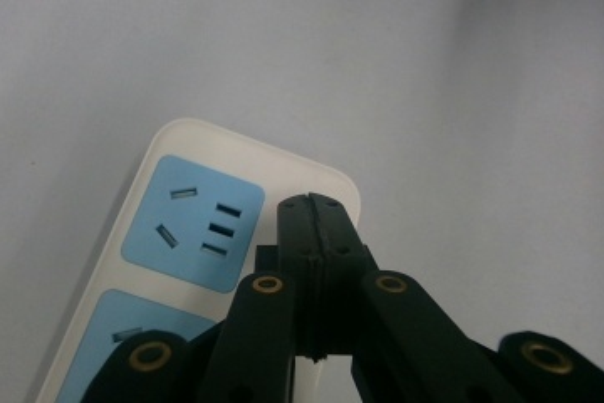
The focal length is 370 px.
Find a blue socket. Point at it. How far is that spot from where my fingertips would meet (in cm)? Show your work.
Where the fingertips would meet: at (304, 225), depth ≈ 11.4 cm
Blue socket: at (195, 224), depth ≈ 10.9 cm
Ahead = object depth - fingertip depth = 10.9 - 11.4 = -0.5 cm
Right of the fingertips ≈ -3.3 cm
Down from the fingertips ≈ -0.1 cm
Total distance = sqrt(ahead^2 + right^2 + down^2) = sqrt((-0.5)^2 + (-3.3)^2 + (-0.1)^2) = 3.3 cm
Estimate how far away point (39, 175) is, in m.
0.134
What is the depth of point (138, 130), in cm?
14.4
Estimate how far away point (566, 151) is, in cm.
17.4
